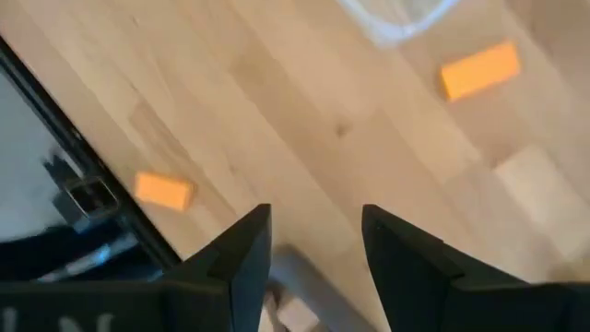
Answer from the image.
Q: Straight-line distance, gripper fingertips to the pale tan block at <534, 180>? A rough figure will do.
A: ~11 inches
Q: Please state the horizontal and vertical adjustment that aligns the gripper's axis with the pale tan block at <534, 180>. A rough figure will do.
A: 8 inches right, then 2 inches down
